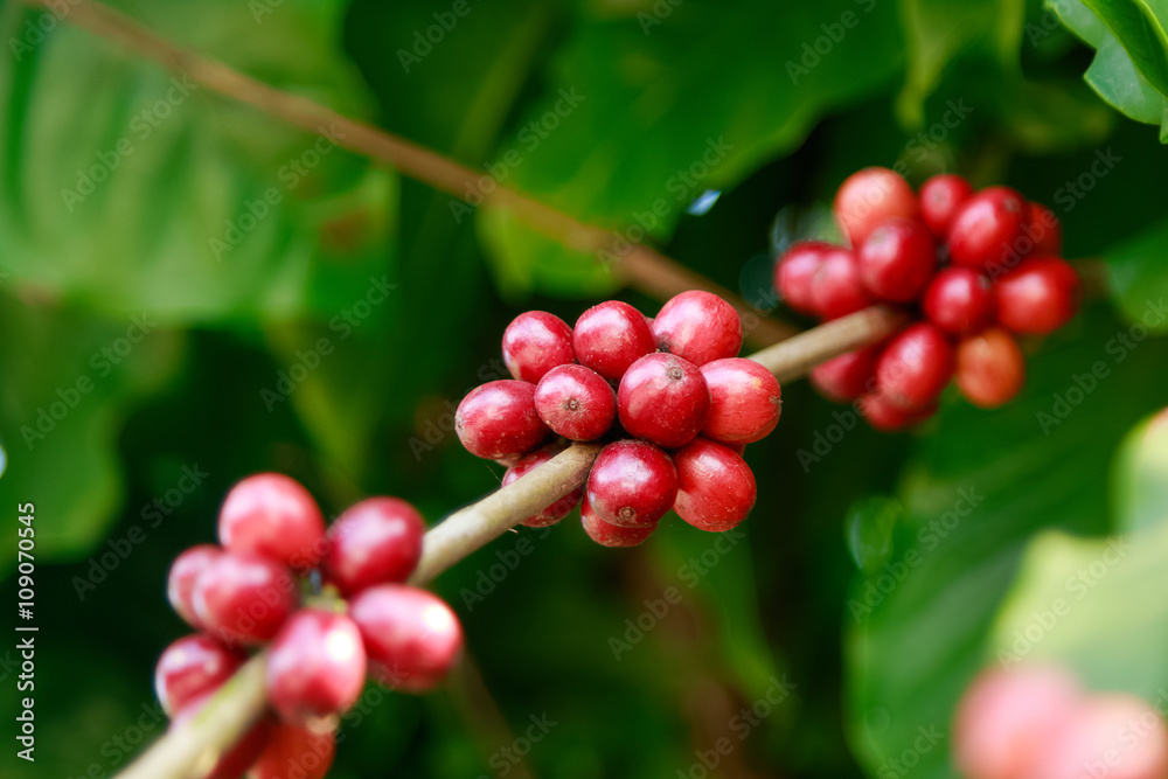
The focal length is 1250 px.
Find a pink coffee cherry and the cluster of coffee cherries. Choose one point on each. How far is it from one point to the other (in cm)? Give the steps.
Pink coffee cherry: at (407, 635), depth ≈ 16.5 cm
Cluster of coffee cherries: at (630, 410), depth ≈ 18.2 cm
Gap in the image plane ≈ 4.2 cm
Depth gap = 18.2 - 16.5 = 1.7 cm
Distance = √(gap in the image plane² + depth gap²) = √(4.2² + 1.7²) = 4.5 cm
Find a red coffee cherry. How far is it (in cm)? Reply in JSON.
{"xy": [315, 667], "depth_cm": 15.3}
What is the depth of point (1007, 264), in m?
0.252
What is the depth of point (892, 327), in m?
0.249
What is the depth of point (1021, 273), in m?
0.249
